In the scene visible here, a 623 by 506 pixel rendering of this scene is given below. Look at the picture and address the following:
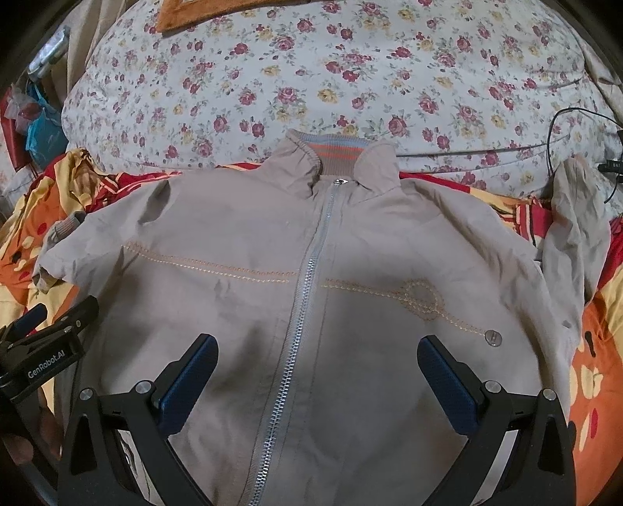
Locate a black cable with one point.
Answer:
(548, 142)

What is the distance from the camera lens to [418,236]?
0.206 metres

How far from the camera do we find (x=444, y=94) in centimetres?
24.0

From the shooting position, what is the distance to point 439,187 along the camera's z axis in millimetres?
218

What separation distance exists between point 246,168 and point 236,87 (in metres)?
0.141

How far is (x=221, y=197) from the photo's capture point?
0.261 m

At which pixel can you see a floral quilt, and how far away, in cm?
[331, 78], 26.0 cm

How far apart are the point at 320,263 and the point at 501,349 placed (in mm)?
159

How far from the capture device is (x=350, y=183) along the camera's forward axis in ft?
0.887

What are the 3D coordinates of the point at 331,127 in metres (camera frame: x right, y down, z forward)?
(0.021, -0.188, 0.287)

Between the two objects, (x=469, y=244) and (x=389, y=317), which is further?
(x=469, y=244)

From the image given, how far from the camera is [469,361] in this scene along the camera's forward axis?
12.9cm

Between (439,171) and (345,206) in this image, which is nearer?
(345,206)

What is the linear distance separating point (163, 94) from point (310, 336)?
0.491 metres

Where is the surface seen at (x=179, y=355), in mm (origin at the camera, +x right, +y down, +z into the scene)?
(-93, 61, 136)

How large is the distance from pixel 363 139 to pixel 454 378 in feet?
0.973

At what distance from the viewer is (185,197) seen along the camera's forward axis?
0.875 ft

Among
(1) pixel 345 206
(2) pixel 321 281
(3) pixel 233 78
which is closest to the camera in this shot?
(2) pixel 321 281

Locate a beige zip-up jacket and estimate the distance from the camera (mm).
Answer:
(312, 280), 180 mm

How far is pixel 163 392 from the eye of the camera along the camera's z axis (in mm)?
60
